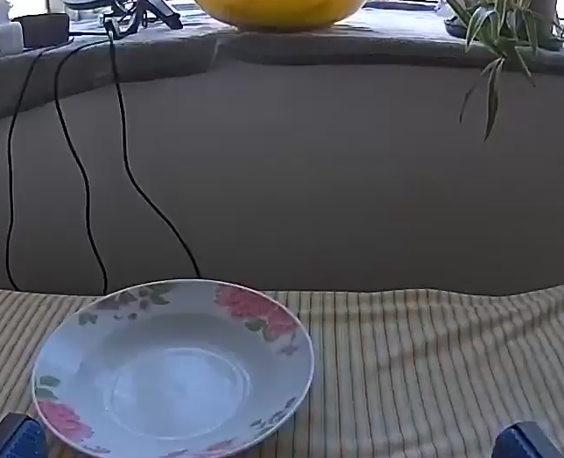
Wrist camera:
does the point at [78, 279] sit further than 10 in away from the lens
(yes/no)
yes
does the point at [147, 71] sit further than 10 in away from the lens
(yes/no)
yes
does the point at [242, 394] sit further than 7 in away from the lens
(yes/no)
yes
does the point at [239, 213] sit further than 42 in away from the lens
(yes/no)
no
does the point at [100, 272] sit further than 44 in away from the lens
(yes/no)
no
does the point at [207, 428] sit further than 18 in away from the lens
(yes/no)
no
